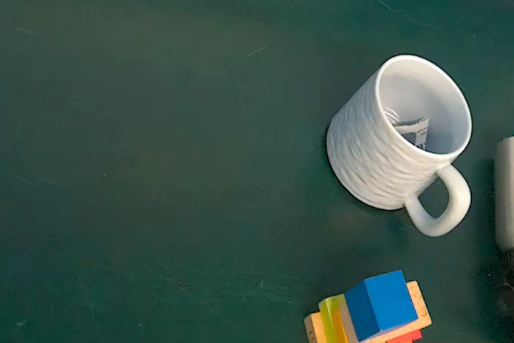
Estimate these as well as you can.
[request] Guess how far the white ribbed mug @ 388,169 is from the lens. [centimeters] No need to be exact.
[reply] 39
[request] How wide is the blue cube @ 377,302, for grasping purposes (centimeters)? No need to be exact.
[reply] 4
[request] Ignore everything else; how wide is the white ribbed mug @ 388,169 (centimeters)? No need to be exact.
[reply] 12
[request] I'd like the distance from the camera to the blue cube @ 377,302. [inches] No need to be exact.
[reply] 12
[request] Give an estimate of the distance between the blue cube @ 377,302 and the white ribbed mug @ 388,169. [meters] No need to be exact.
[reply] 0.12
